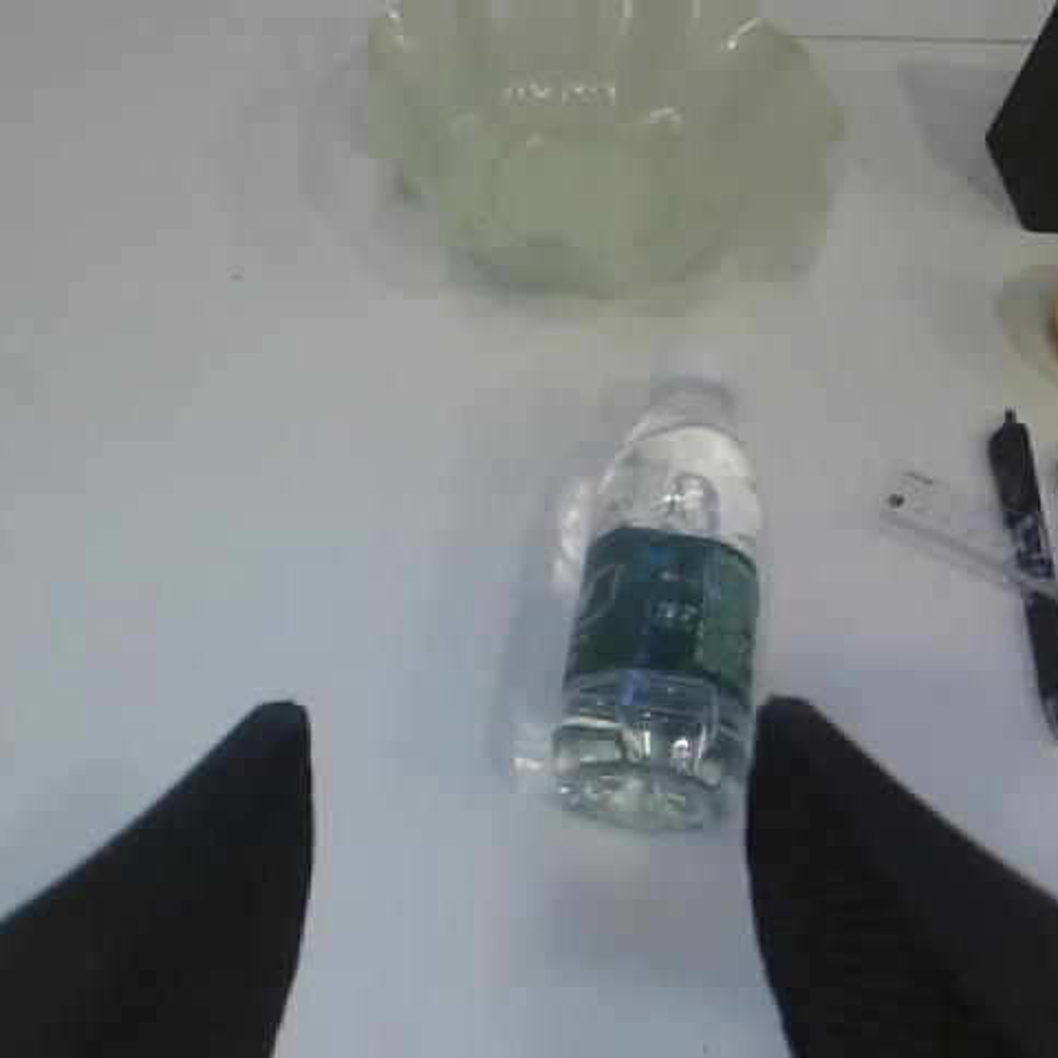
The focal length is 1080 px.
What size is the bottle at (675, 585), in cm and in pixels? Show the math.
Actual span ≈ 17.7 cm
Endpoints: (638, 827), (711, 356)
Span in pixels = √((711 - 638)² + (827 - 356)²) = 477 px
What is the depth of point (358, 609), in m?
0.39
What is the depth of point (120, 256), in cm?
47.7
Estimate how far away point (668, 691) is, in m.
0.32
